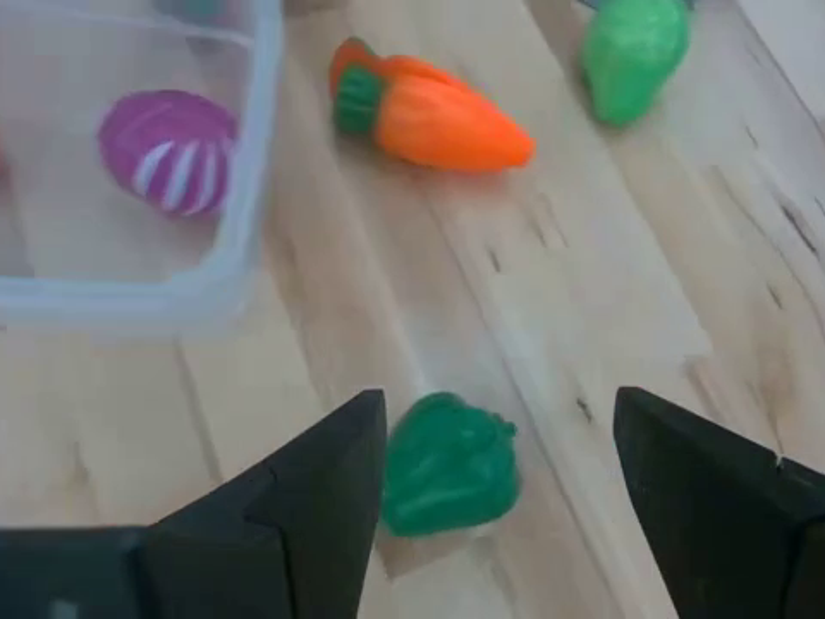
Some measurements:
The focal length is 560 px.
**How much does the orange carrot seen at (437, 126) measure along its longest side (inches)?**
3.5 in

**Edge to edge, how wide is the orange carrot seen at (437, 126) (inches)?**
1.4 in

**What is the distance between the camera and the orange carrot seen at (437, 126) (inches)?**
9.4 in

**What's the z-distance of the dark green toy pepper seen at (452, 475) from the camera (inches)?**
7.3 in

